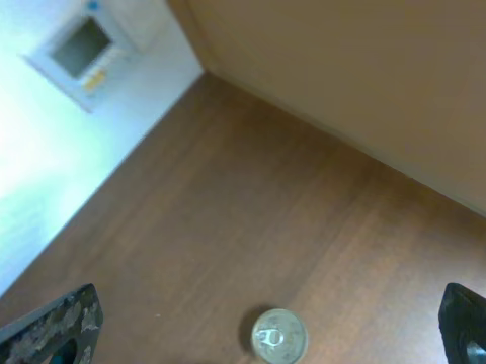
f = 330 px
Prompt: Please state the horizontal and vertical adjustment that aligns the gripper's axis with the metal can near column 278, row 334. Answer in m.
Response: It's 0.007 meters to the right and 0.309 meters down in the gripper's frame.

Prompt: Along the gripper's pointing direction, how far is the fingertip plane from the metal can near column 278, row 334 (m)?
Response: The metal can near column 278, row 334 is 0.252 meters ahead.

